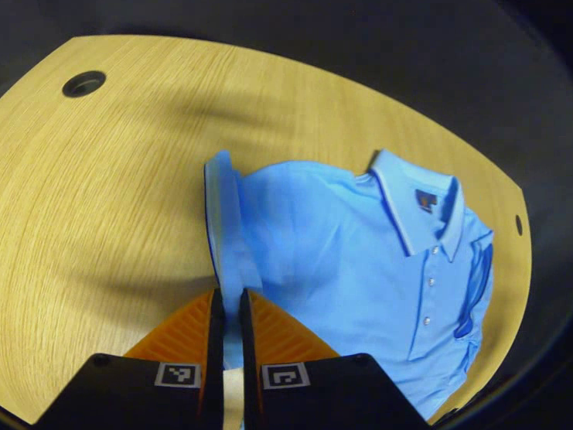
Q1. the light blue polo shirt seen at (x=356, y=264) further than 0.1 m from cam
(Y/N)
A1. Y

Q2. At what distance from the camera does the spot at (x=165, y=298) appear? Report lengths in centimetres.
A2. It's 15.3 cm away.

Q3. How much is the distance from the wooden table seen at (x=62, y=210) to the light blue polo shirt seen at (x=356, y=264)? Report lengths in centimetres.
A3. They're about 25.3 cm apart.

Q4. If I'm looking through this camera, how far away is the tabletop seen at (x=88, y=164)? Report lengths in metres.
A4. Somewhere near 0.160 m.

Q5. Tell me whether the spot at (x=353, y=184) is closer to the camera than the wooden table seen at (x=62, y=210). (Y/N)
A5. N

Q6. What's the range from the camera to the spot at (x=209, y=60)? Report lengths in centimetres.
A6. About 24.5 cm.

